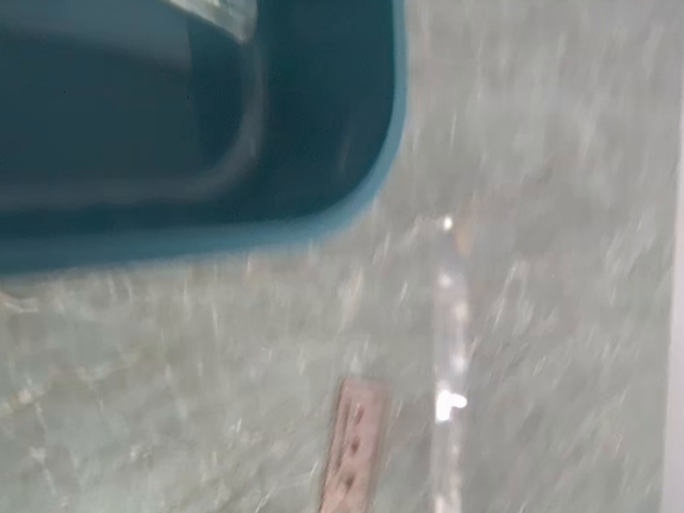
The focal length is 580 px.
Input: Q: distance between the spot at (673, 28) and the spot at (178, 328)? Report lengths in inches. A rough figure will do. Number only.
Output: 19
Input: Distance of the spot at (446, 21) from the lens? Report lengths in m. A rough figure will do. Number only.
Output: 0.30
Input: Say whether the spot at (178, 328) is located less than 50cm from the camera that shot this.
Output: Yes.
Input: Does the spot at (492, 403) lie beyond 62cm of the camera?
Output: No.
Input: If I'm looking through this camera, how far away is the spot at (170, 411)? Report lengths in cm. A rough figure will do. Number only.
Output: 21
